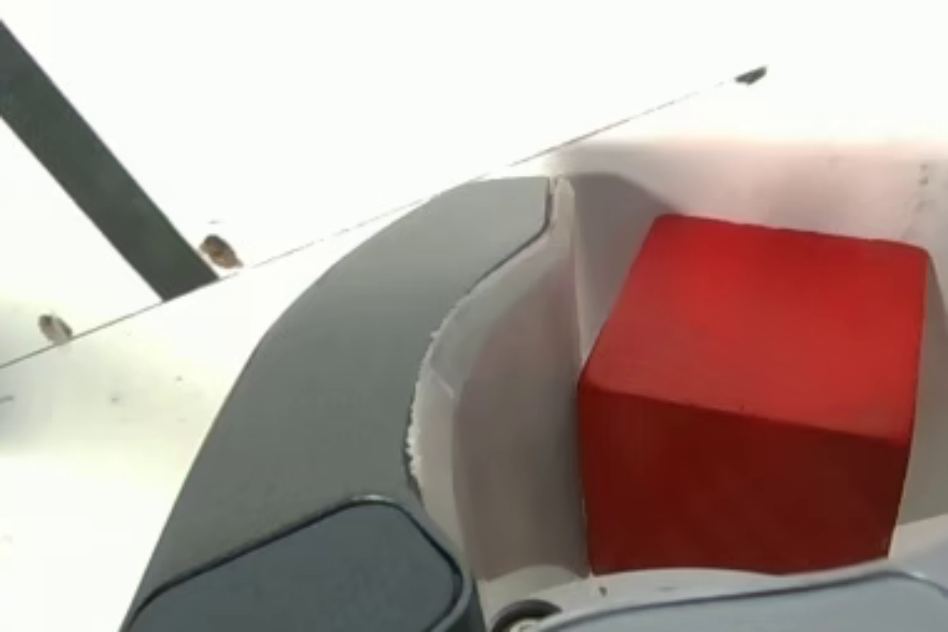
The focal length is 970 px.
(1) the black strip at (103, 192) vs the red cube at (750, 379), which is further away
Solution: The black strip
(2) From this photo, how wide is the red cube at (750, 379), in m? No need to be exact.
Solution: 0.04 metres
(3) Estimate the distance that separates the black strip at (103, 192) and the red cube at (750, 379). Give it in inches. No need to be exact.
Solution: 5 inches
